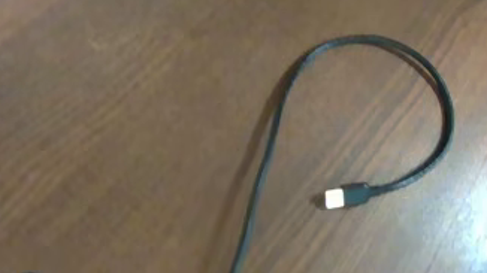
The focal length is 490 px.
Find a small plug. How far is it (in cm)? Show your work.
Location: (344, 197)
Opposite edges: (325, 199), (371, 192)
Apparent span = √((371 − 325)² + (199 − 192)²) = 47 px
Actual span ≈ 3.4 cm
Distance from the camera = focal length × actual span / apparent span = 490 × 3.4 / 47 = 35.4 cm
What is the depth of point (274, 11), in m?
0.412
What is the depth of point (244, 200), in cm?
33.5
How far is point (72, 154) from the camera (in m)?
0.326
